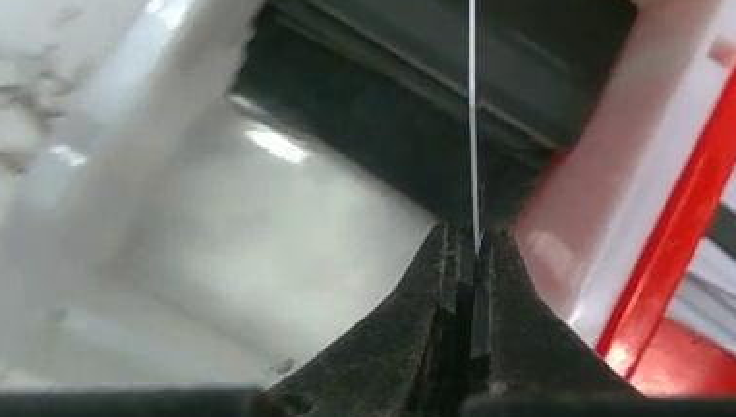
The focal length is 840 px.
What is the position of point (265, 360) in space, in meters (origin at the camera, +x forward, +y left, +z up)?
(0.247, 0.027, -0.042)

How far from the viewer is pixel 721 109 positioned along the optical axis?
18.7 centimetres

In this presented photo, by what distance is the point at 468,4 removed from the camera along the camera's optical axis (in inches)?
9.29

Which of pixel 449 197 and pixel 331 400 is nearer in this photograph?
pixel 331 400

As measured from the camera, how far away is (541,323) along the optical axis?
0.317 feet

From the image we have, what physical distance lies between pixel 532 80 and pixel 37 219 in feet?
0.434

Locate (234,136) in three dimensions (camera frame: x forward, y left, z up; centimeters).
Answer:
(25.1, 3.7, 2.1)

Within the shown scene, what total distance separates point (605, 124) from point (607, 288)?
0.058 meters

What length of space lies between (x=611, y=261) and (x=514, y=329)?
0.098 metres

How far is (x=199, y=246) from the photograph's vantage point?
0.821ft

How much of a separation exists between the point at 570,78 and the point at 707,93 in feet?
0.186

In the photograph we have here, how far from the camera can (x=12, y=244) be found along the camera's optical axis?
0.185 metres

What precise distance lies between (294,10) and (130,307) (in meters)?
0.089

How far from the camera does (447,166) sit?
0.243 metres

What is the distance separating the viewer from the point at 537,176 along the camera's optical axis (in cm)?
24.6

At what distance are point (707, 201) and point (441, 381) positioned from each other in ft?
0.419

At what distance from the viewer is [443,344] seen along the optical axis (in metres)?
0.095

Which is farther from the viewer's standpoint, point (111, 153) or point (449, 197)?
point (449, 197)

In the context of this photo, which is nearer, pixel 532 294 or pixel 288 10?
pixel 532 294

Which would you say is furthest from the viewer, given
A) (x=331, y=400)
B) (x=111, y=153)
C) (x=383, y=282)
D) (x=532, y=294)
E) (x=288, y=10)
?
(x=383, y=282)

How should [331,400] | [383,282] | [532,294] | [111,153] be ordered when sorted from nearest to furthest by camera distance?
1. [331,400]
2. [532,294]
3. [111,153]
4. [383,282]

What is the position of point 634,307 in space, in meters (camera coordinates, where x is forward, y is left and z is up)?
(0.183, -0.060, -0.023)

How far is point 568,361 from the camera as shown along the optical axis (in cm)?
8.5
